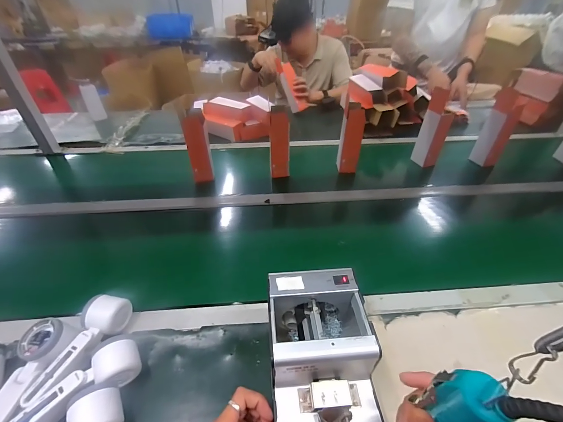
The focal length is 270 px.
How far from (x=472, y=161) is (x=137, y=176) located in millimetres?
1365

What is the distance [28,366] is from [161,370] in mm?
178

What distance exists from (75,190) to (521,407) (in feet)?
4.424

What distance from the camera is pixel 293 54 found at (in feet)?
4.331

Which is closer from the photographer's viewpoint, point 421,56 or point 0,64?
point 0,64

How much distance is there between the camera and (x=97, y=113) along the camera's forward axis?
1203 mm

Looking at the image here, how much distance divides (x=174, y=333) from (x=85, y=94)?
1.177 meters

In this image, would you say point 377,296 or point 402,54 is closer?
point 377,296

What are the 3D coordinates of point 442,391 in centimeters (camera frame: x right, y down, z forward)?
(12.8, 14.4, 21.7)

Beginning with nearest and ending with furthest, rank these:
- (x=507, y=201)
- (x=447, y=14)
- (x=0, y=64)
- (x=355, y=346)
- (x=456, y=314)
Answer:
(x=355, y=346), (x=456, y=314), (x=0, y=64), (x=447, y=14), (x=507, y=201)

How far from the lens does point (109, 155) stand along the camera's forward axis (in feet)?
3.688

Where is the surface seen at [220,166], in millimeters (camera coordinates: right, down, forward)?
(-238, -173, 1063)

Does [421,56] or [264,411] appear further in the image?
[421,56]

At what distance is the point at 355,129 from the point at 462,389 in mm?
693

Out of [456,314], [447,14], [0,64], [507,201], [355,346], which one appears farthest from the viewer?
[507,201]

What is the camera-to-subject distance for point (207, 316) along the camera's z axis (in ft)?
1.649

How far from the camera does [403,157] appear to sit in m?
1.130

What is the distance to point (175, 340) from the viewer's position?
45.4 cm

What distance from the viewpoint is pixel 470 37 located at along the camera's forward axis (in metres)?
1.250

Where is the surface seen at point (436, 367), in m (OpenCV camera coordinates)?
(0.246, 0.249, 0.434)

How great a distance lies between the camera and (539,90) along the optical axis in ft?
3.734

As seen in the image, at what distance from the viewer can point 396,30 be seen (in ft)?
4.180
